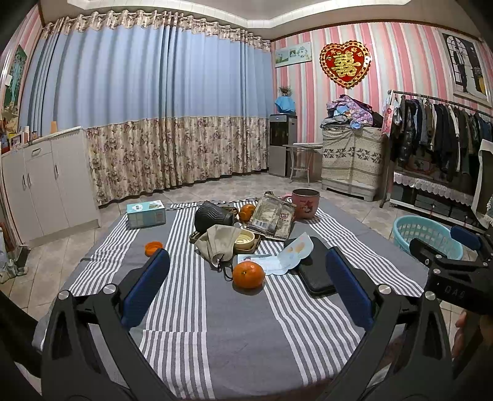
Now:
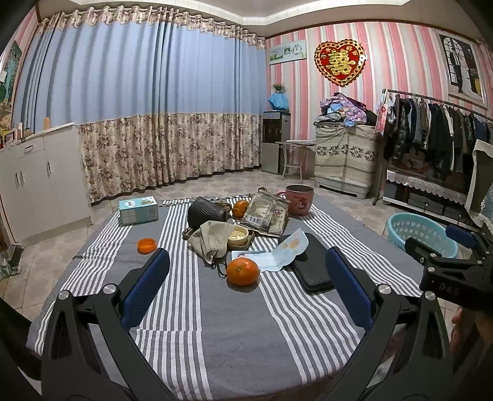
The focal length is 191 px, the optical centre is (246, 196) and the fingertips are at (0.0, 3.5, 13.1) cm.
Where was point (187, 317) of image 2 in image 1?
[192, 318]
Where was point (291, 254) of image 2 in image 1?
[296, 258]
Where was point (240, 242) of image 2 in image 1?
[247, 246]
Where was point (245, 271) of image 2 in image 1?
[250, 274]
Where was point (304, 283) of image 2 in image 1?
[308, 287]
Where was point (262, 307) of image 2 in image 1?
[266, 310]
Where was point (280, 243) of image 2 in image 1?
[286, 247]
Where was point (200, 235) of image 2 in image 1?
[207, 238]
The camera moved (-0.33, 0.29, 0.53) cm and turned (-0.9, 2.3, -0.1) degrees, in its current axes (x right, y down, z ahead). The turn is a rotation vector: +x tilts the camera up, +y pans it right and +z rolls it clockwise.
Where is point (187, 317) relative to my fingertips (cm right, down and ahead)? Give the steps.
In image 1: (192, 318)
Lens distortion: too large to triangulate
Depth by eye ≈ 20.4 cm
Right of the camera ≈ -7.8 cm
Down from the camera ≈ 15.8 cm
From the fingertips = (right, down, depth) - fingertips = (-7.8, 15.8, 20.4) - (0.0, 3.5, 13.1) = (-7.8, 12.3, 7.3) cm
Between the fingers? no
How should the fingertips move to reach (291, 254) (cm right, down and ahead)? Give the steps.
In image 1: (296, 258)
Lens distortion: small
With the camera's turn undone = (296, 258) rotated by (0.9, -2.3, 0.1) degrees = (288, 254)
Disparity in x = 288 - 291 = -3 px, too small to triangulate
Depth by eye ≈ 31.3 cm
Right of the camera ≈ 7.7 cm
Down from the camera ≈ 10.0 cm
From the fingertips = (right, down, depth) - fingertips = (7.7, 10.0, 31.3) - (0.0, 3.5, 13.1) = (7.7, 6.5, 18.2) cm
Between the fingers? no
